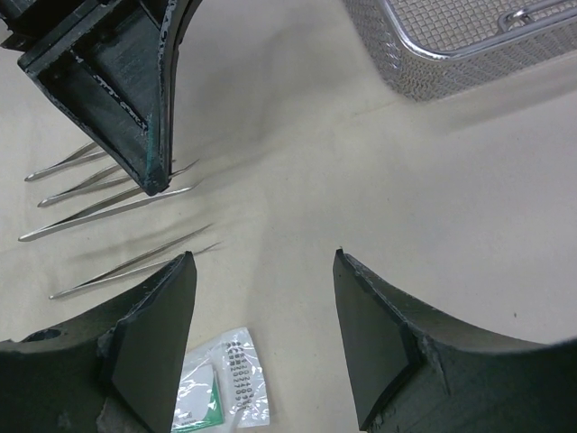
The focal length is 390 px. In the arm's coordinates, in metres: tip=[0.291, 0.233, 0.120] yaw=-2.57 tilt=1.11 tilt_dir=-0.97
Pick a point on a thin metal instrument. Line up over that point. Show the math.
Thin metal instrument: pixel (87, 153)
Going straight down, the gripper lands at: (272, 280)
Gap right in the picture ≈ -0.134 m
Gap up in the picture ≈ 0.091 m
Picture right, in the arm's axes = (cos(yaw), sin(yaw)) = (cos(-2.57), sin(-2.57)) = (-0.841, -0.541)
Picture up, in the arm's axes = (-sin(yaw), cos(yaw)) = (0.541, -0.841)
Move = gap right · picture right + gap up · picture up = -0.134 · (-0.841, -0.541) + 0.091 · (0.541, -0.841) = (0.162, -0.004) m
Target = tip + move = (0.291, 0.233) + (0.162, -0.004) = (0.453, 0.229) m
Distance to move = √(0.162² + (-0.004)²) = 0.162 m
Lined up before the move (within 0.02 m)? 0.162 ≥ 0.02, so no
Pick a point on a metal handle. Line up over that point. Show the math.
Metal handle: pixel (504, 23)
Going straight down, the gripper lands at: (272, 280)
Gap right in the picture ≈ 0.131 m
Gap up in the picture ≈ 0.137 m
Picture right, in the arm's axes = (cos(yaw), sin(yaw)) = (cos(-2.57), sin(-2.57)) = (-0.841, -0.541)
Picture up, in the arm's axes = (-sin(yaw), cos(yaw)) = (0.541, -0.841)
Move = gap right · picture right + gap up · picture up = 0.131 · (-0.841, -0.541) + 0.137 · (0.541, -0.841) = (-0.036, -0.186) m
Target = tip + move = (0.291, 0.233) + (-0.036, -0.186) = (0.255, 0.047) m
Distance to move = √((-0.036)² + (-0.186)²) = 0.189 m
Lined up before the move (within 0.02 m)? 0.189 ≥ 0.02, so no
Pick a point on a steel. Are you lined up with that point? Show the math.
Steel: pixel (87, 216)
Going straight down, the gripper lands at: (272, 280)
Gap right in the picture ≈ -0.130 m
Gap up in the picture ≈ 0.044 m
Picture right, in the arm's axes = (cos(yaw), sin(yaw)) = (cos(-2.57), sin(-2.57)) = (-0.841, -0.541)
Picture up, in the arm's axes = (-sin(yaw), cos(yaw)) = (0.541, -0.841)
Move = gap right · picture right + gap up · picture up = -0.130 · (-0.841, -0.541) + 0.044 · (0.541, -0.841) = (0.133, 0.033) m
Target = tip + move = (0.291, 0.233) + (0.133, 0.033) = (0.424, 0.266) m
Distance to move = √(0.133² + 0.033²) = 0.137 m
Lined up (within 0.02 m)? 0.137 ≥ 0.02, so no
